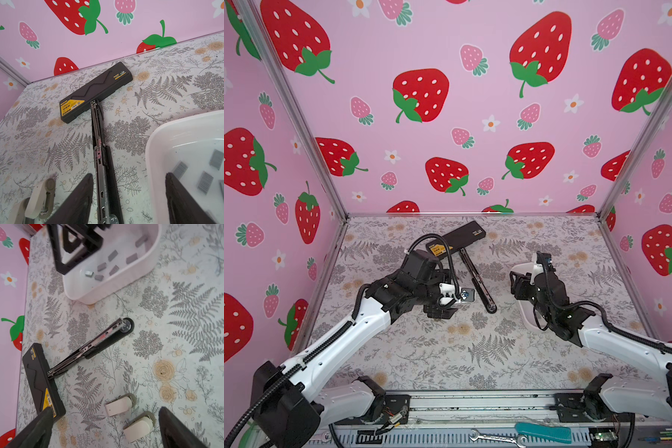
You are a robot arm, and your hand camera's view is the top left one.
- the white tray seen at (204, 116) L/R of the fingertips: right
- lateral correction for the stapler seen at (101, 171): left
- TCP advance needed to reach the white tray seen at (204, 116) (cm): 10.2
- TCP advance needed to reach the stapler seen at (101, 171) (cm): 10.1
